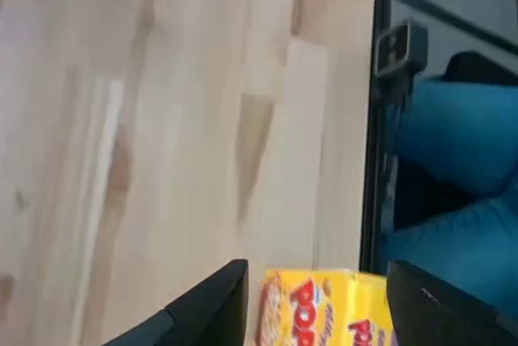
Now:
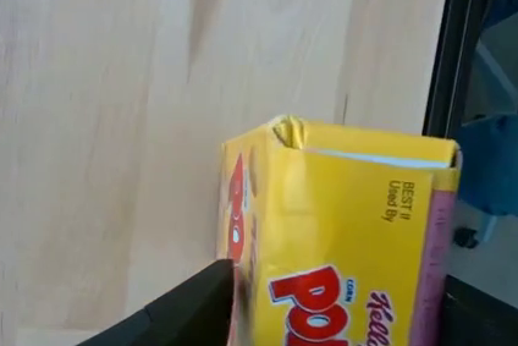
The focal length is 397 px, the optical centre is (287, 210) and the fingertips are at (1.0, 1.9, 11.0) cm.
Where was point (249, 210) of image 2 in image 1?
[322, 303]
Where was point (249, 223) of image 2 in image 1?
[322, 309]
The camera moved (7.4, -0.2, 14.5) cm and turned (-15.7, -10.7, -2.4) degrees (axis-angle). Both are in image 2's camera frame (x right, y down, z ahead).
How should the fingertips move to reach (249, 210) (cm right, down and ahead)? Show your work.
Match in image 1: (322, 303)
Lens distortion: small
Without the rotation = (322, 303) rotated by (15.7, 10.7, 2.4) degrees = (396, 196)
Parallax in x = 396 - 249 = 147 px
Pixels from centre = 396 - 287 = 109 px
Depth = (focal length * move right - pixels from centre * move ahead) / parallax = (397 * 7.4 - 109 * 14.5) / 147 = (2937.8 - 1580.5) / 147 = 1357.3 / 147 = 9.2 cm
Right of the camera = (x - centre x) * depth / focal length = (249 - 287) * 9.2 / 397 = -0.9 cm
Down from the camera = (y - centre y) * depth / focal length = (210 - 210) * 9.2 / 397 = 0.0 cm
Offset = (right, down, depth) - fingertips = (-0.9, 0.0, 9.2) - (1.0, 1.9, 11.0) = (-1.9, -1.9, -1.8) cm
Between the fingers? no
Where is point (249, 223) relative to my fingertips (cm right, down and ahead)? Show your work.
Match in image 1: (322, 309)
Lens distortion: small
Without the rotation = (322, 309) rotated by (15.7, 10.7, 2.4) degrees = (395, 202)
Parallax in x = 395 - 249 = 146 px
Pixels from centre = 395 - 287 = 108 px
Depth = (focal length * move right - pixels from centre * move ahead) / parallax = (397 * 7.4 - 108 * 14.5) / 146 = (2937.8 - 1566) / 146 = 1371.8 / 146 = 9.4 cm
Right of the camera = (x - centre x) * depth / focal length = (249 - 287) * 9.4 / 397 = -0.9 cm
Down from the camera = (y - centre y) * depth / focal length = (223 - 210) * 9.4 / 397 = 0.3 cm
Offset = (right, down, depth) - fingertips = (-0.9, 0.3, 9.4) - (1.0, 1.9, 11.0) = (-1.9, -1.6, -1.6) cm
Between the fingers? no
